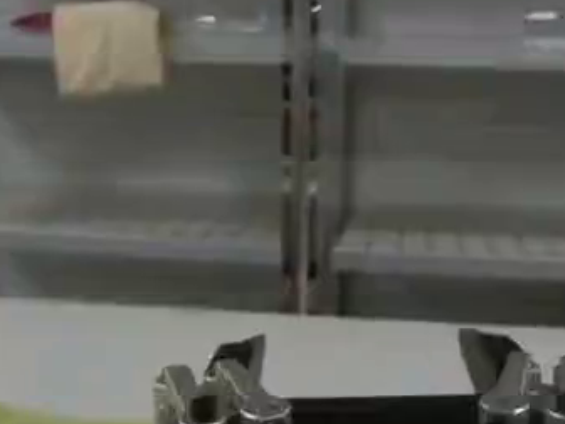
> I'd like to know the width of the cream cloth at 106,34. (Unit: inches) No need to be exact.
Around 8 inches, I'd say.
